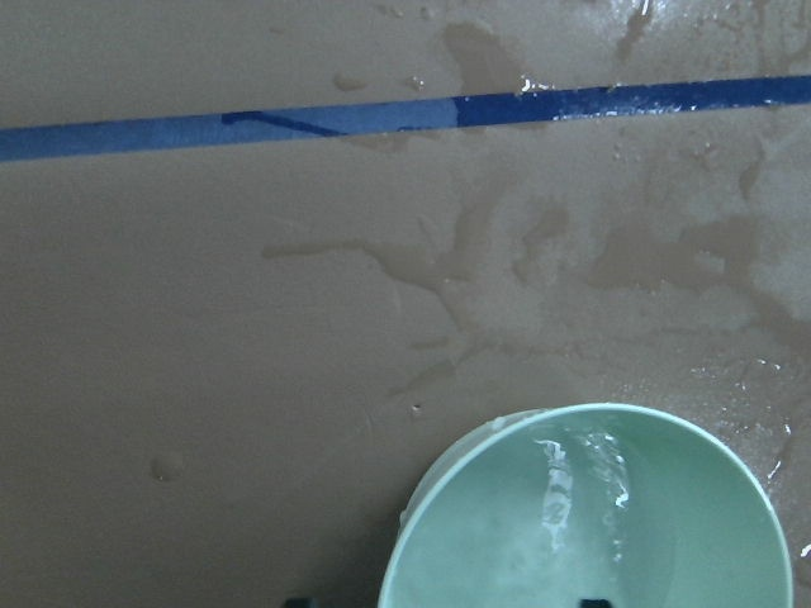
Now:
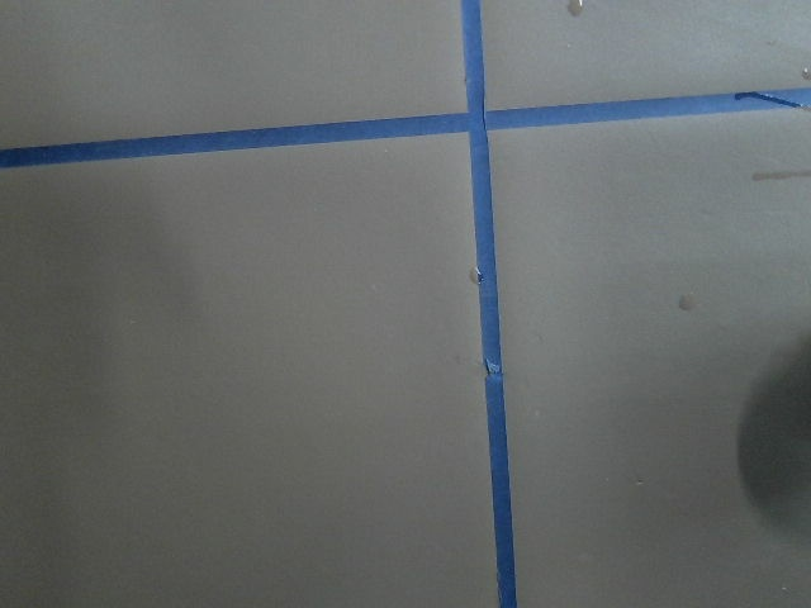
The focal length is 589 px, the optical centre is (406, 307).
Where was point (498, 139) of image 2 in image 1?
out of view
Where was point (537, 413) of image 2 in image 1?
out of view
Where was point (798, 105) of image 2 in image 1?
[334, 133]
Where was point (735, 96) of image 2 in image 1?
[223, 119]
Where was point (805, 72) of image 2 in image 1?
[341, 79]
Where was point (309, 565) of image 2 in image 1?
out of view
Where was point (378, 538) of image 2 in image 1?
out of view
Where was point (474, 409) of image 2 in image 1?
out of view
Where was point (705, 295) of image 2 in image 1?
[198, 452]
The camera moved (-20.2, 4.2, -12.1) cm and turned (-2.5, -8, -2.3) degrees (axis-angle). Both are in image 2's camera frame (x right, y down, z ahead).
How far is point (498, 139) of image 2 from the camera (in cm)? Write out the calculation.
In image 1: out of view, so can't triangulate
Depth by eye ≈ 31.2 cm
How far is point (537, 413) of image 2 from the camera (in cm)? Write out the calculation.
In image 1: out of view, so can't triangulate
Depth by eye ≈ 32.5 cm
